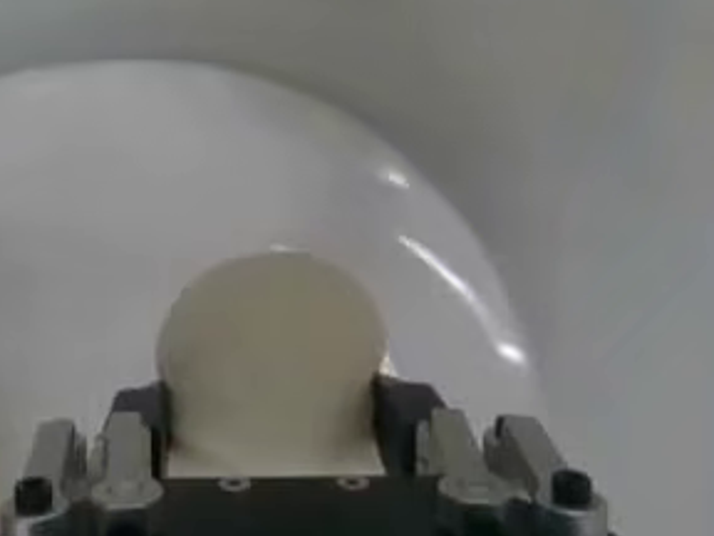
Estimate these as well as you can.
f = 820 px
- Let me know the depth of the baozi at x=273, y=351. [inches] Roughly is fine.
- 9 in, roughly.
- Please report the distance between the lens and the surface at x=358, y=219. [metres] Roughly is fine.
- About 0.31 m from the camera.
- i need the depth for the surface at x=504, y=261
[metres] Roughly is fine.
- It's about 0.36 m away.
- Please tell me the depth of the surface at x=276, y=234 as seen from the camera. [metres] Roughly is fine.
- Around 0.31 m.
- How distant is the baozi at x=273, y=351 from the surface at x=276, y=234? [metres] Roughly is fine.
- It's about 0.09 m.
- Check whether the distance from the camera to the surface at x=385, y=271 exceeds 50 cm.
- no
